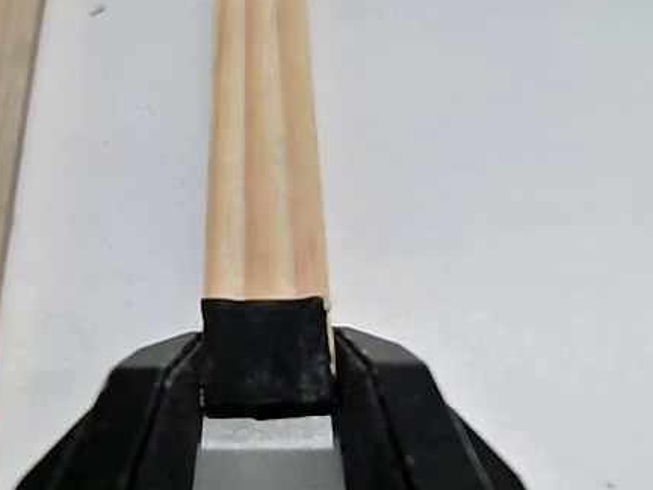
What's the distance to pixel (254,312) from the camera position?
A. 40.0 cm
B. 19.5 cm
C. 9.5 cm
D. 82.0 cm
C.

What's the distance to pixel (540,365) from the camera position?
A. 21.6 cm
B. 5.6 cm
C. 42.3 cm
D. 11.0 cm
D.

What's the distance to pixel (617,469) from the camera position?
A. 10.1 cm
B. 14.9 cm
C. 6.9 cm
A.

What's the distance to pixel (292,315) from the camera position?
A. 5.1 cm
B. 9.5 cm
B.

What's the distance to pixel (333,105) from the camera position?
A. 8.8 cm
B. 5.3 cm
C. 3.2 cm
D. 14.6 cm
D.

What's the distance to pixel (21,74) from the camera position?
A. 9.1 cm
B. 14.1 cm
B.

